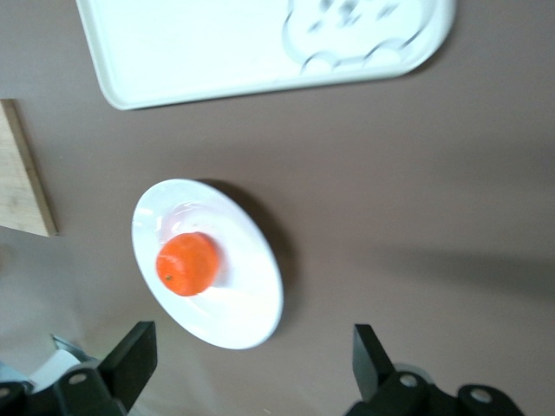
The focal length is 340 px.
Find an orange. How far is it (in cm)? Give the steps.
Location: (187, 262)
Opposite edges: (163, 283), (214, 244)
Span in pixels = sqrt((214 - 163)**2 + (283 - 244)**2) = 64 px
Actual span ~ 7.1 cm
Depth = focal length * actual span / span in pixels = 340 * 7.1 / 64 = 37.7 cm
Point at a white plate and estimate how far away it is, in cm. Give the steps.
Location: (236, 314)
Opposite edges: (150, 188), (264, 339)
Span in pixels = sqrt((264 - 150)**2 + (339 - 188)**2) = 189 px
Actual span ~ 21.3 cm
Depth = focal length * actual span / span in pixels = 340 * 21.3 / 189 = 38.3 cm
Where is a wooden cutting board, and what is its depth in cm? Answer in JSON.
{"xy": [23, 208], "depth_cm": 60.0}
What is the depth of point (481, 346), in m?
0.29
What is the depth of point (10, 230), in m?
0.70
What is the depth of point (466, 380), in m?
0.31
